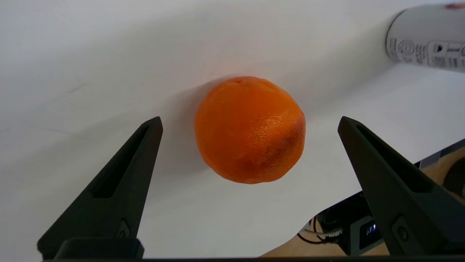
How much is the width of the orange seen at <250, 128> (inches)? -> Probably around 2.8 inches.
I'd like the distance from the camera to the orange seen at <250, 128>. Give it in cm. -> Around 13.3 centimeters.
